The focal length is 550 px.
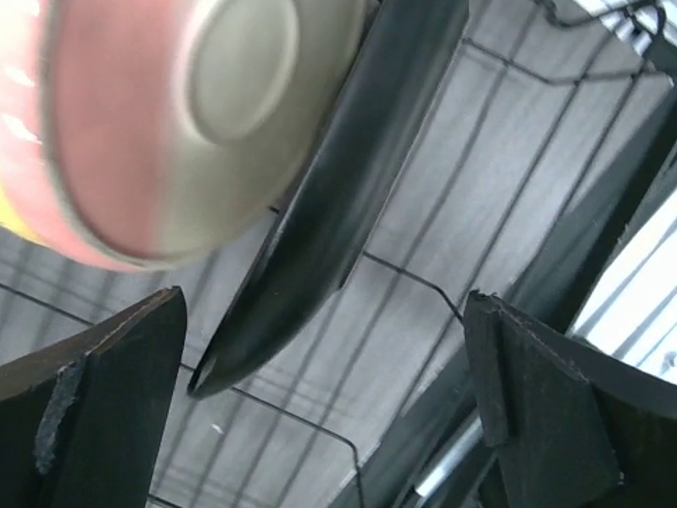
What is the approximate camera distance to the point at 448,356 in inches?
14.26

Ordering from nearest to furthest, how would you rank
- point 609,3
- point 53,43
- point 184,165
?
point 53,43 < point 184,165 < point 609,3

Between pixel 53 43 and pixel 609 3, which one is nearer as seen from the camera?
pixel 53 43

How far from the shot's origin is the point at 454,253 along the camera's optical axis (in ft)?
1.138

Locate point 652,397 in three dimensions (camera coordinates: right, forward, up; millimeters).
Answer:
(45, 78, -21)

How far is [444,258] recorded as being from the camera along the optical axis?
0.348m

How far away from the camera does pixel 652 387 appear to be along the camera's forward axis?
8.4 centimetres

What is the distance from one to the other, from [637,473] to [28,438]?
3.20 inches

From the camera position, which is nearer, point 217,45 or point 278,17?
point 217,45

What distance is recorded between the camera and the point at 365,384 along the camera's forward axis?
367mm

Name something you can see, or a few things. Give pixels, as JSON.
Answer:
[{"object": "dark square plate", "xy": [377, 119]}]

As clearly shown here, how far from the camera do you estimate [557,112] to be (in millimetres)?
326

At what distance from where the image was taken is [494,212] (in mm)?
341

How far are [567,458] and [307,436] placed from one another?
305 mm

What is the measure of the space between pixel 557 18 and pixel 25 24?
283mm

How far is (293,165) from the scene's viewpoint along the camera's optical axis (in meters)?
0.300

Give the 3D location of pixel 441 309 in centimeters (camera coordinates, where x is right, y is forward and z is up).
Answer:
(6.7, 35.5, -3.6)

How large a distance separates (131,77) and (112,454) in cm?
12.2
